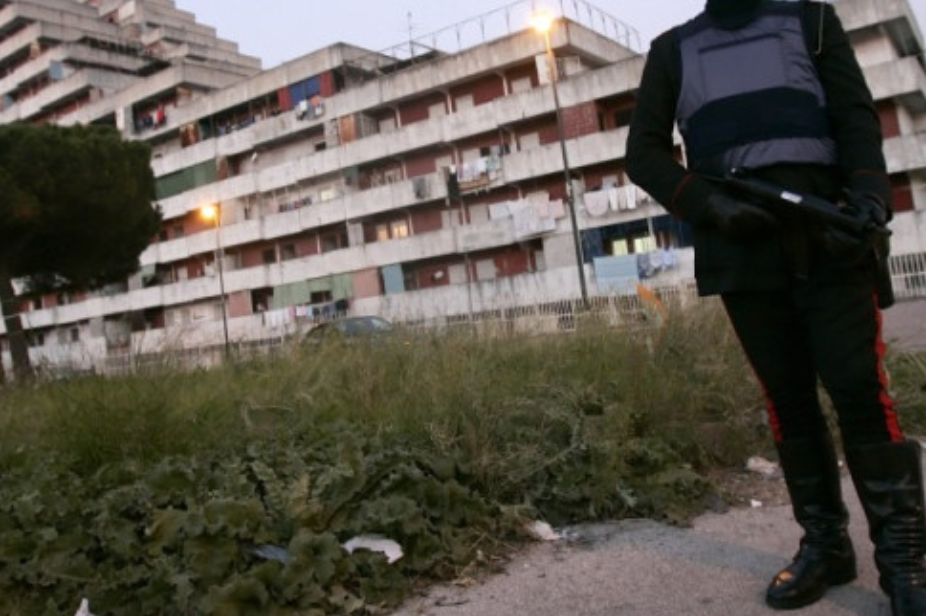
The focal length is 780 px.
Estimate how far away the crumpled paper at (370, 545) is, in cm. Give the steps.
Edges: (345, 541), (403, 557)
Physical span ~ 21.9 cm
Apparent span = sqrt((403 - 345)**2 + (557 - 541)**2) = 60 px
Depth = focal length * physical span / apparent span = 780 * 21.9 / 60 = 284.7 cm
